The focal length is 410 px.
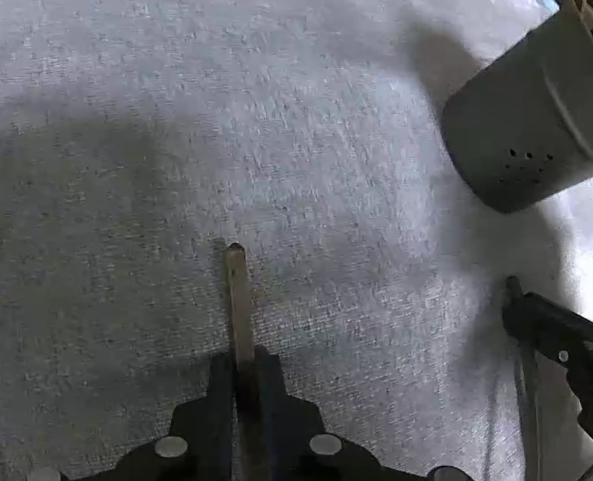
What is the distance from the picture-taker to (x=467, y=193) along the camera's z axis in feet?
0.632

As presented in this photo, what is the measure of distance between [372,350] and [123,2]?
0.181 m

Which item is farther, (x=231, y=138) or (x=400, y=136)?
(x=400, y=136)

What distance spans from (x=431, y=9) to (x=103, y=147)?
0.767 feet

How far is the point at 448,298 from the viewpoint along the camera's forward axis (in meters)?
0.168

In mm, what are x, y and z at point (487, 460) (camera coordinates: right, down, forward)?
(97, 104, 160)

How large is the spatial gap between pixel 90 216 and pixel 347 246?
0.093 metres

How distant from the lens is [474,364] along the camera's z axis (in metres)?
0.168

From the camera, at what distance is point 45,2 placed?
0.132 metres

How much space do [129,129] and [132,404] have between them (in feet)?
0.310

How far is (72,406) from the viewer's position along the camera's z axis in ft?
0.334

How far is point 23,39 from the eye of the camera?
0.406ft

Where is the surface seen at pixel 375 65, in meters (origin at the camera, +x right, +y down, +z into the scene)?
(0.043, -0.089, 0.192)

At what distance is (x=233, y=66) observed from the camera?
0.516ft

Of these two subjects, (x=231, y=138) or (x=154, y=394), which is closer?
(x=154, y=394)

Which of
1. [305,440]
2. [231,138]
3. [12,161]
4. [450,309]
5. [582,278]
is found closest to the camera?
[305,440]

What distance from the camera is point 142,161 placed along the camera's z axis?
13.1 centimetres

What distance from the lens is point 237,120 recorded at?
0.151 meters

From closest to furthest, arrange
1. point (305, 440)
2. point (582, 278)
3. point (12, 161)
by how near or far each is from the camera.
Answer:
1. point (305, 440)
2. point (12, 161)
3. point (582, 278)

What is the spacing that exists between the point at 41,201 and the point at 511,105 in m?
0.188

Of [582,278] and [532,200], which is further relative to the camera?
[582,278]

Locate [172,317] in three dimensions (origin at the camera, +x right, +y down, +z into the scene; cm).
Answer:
(-3.9, 2.4, 12.2)
